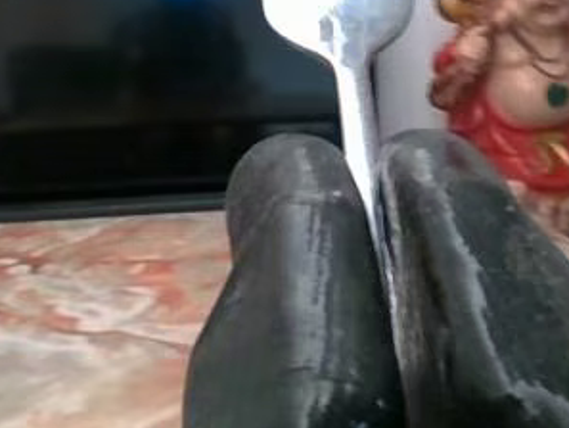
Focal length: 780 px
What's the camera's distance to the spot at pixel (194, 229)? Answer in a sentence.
Measured from the camera, the spot at pixel (194, 229) is 84.9 centimeters away.
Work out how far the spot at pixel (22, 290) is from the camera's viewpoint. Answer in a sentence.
In this image, the depth of the spot at pixel (22, 290) is roughly 67.4 centimeters.
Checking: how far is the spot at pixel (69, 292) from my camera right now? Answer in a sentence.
From the viewpoint of this photo, the spot at pixel (69, 292) is 66.2 centimeters away.
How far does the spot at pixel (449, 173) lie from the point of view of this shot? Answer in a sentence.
The distance between the lens and the spot at pixel (449, 173) is 8.2 centimeters.
